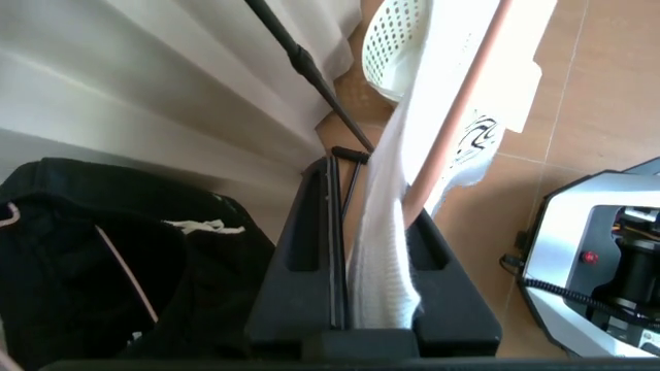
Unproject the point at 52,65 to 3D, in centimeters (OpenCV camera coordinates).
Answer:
(-39.4, -17.0, 47.3)

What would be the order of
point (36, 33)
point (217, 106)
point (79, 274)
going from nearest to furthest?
point (79, 274)
point (36, 33)
point (217, 106)

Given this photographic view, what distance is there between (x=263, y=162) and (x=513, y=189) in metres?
0.860

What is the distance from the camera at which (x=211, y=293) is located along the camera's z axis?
0.371m

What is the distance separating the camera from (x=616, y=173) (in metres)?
0.848

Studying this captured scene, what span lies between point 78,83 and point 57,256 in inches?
13.17

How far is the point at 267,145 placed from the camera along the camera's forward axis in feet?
3.462

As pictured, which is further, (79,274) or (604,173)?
(604,173)

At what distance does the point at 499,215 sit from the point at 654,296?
435 mm

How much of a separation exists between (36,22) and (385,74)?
3.447 ft

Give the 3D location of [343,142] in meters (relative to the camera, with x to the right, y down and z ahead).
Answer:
(0.066, -0.173, 1.389)

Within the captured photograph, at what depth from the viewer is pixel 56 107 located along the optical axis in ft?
1.558

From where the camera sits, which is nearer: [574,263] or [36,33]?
[36,33]

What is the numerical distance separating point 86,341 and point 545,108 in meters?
1.378

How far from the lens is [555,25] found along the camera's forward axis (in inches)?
47.26

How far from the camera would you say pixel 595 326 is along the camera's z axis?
823 millimetres

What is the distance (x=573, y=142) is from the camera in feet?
3.688

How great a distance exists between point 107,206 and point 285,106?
0.807m

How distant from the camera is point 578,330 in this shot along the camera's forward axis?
32.66 inches

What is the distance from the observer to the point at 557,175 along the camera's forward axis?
3.682 ft

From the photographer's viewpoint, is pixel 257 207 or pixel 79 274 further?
pixel 257 207

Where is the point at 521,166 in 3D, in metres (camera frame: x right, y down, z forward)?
(0.675, -0.063, 1.164)

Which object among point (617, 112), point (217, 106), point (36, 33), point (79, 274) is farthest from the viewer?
point (617, 112)
